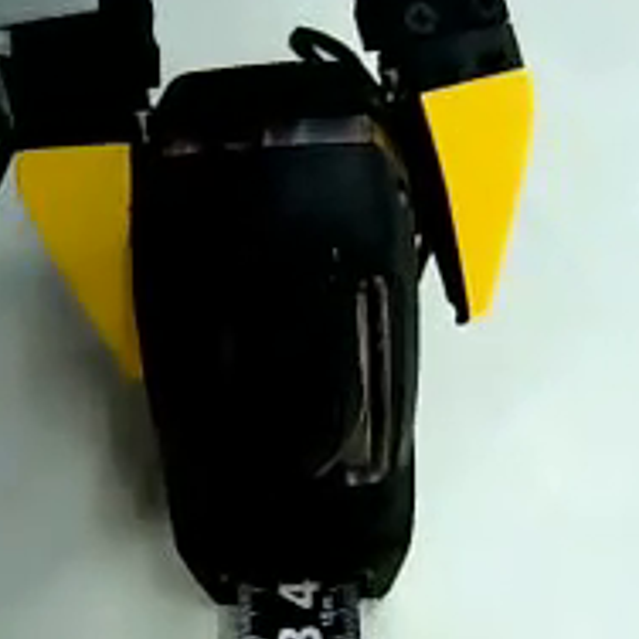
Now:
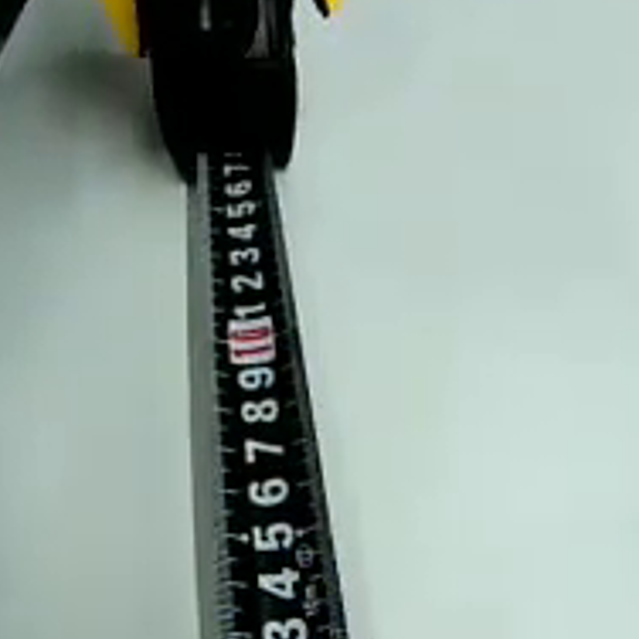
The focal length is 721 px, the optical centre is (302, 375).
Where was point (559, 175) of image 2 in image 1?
out of view
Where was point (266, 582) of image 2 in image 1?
moved
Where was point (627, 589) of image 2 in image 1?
out of view
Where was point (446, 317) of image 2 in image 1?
out of view
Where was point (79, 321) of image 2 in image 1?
out of view
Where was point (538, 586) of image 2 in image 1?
out of view
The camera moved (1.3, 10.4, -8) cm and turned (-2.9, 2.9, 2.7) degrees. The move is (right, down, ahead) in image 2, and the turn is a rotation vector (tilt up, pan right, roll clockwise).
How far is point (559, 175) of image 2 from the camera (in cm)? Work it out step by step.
In image 1: out of view, so can't triangulate
Depth ≈ 21.9 cm
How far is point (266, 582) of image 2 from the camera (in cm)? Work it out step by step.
In image 1: it moved, so can't triangulate
Depth ≈ 13.4 cm
